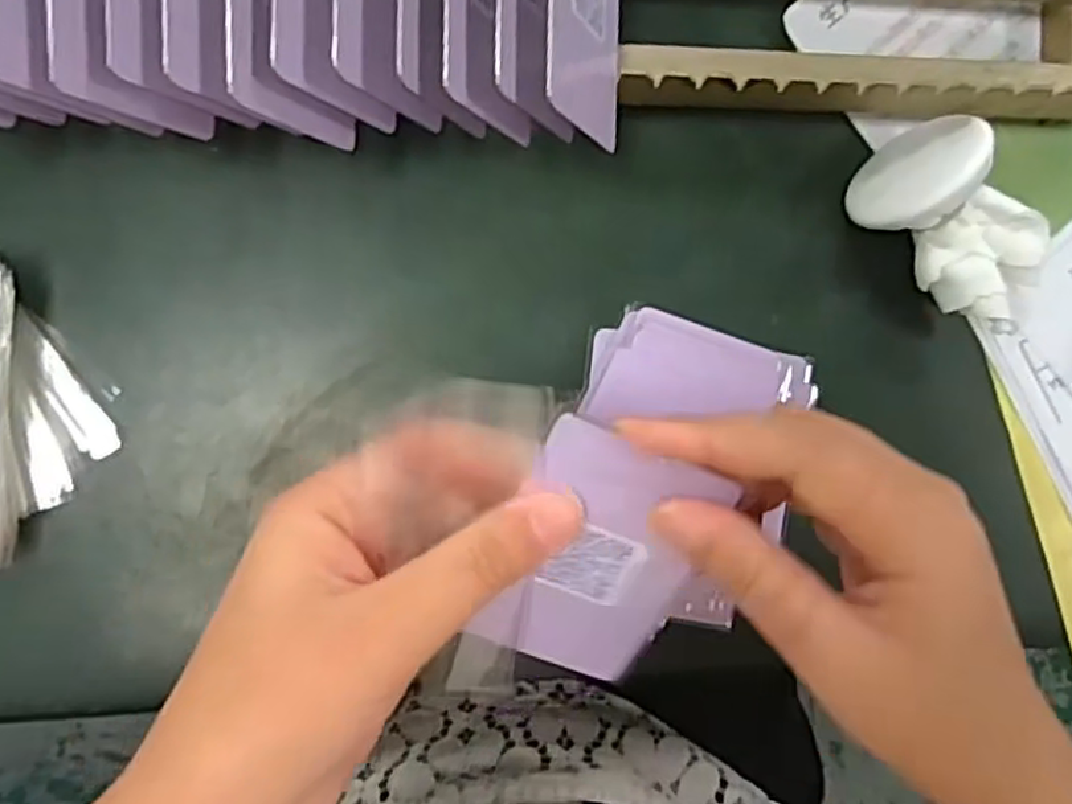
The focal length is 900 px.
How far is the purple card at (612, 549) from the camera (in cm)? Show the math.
Opposite edges: (595, 423), (488, 668)
Actual size ≈ 7.6 cm
Apparent size = √((595 - 488)² + (668 - 423)²) = 267 px
Distance from the camera = focal length · actual size / apparent size = 900 · 7.6 / 267 = 25.6 cm
